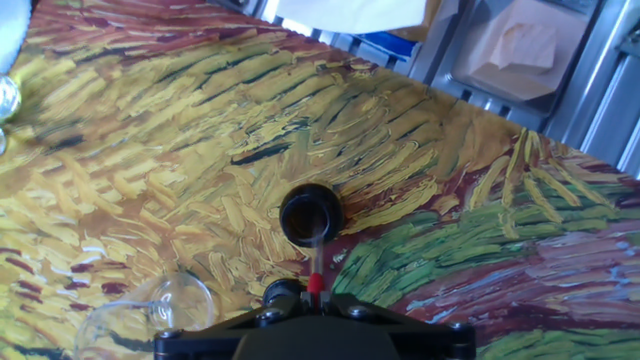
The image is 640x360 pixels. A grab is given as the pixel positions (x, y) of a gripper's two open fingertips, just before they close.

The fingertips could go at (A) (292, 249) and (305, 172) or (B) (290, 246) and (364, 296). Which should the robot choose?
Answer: A

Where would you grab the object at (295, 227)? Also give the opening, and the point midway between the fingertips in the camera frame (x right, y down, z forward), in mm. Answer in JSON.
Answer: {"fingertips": [[274, 190], [349, 236]], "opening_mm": 74, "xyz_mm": [-9, 32, 379]}

